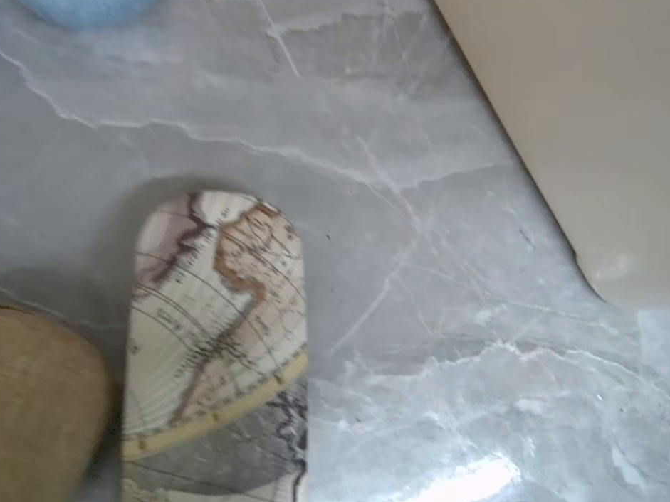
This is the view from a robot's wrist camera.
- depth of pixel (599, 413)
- 22.5cm
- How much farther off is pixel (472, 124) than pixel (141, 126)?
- 3.6cm
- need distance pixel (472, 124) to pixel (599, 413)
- 14.2cm
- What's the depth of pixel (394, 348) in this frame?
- 20.8cm
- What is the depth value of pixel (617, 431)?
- 22.6cm
